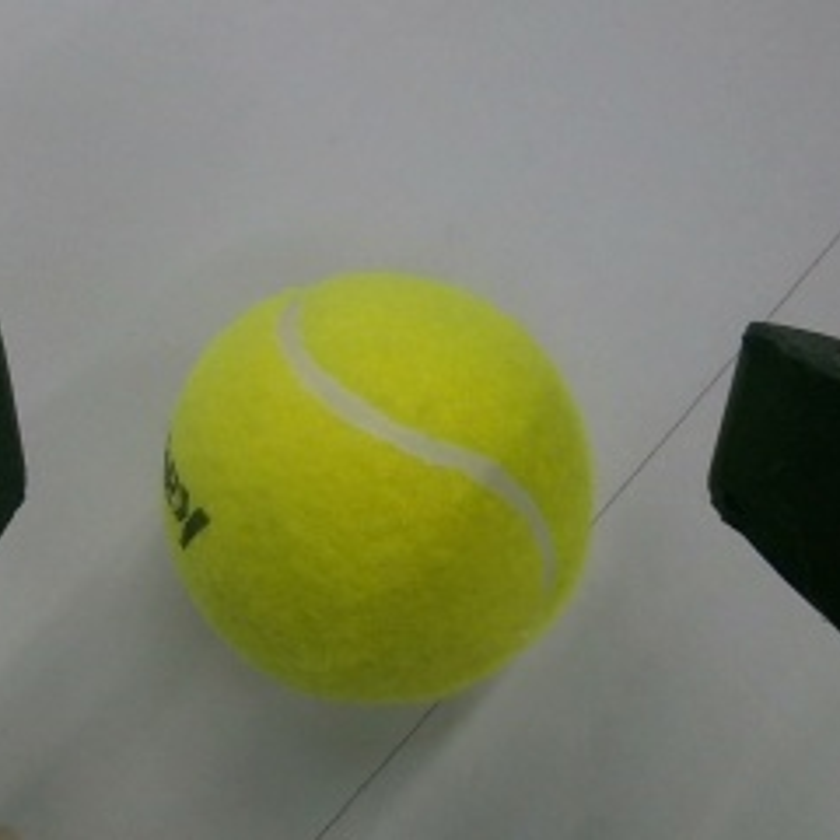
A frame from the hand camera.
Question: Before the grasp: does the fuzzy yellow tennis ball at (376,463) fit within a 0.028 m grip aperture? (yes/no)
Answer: no

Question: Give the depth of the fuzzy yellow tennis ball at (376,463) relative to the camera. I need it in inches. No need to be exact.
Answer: 3 in

